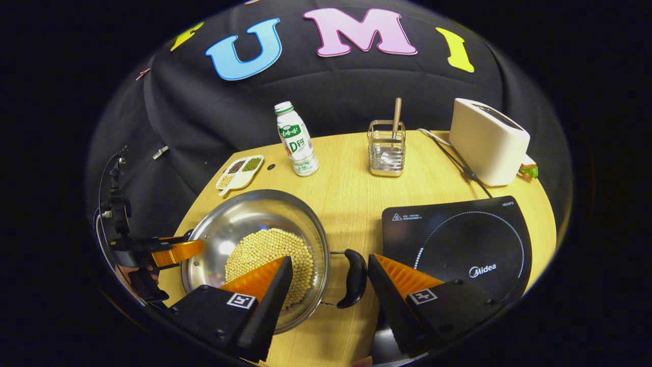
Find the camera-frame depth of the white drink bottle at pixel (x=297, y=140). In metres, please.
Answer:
Around 0.343 m.
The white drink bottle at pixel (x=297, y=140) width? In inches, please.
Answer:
2.6 in or so.
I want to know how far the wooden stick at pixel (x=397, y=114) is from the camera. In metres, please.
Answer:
About 0.323 m from the camera.
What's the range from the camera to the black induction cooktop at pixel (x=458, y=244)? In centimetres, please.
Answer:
I'd estimate 15.5 cm.
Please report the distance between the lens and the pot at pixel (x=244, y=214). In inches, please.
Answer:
10.9 in or so.
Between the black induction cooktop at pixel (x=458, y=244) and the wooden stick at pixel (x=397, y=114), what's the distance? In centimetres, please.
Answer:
approx 32.7 cm
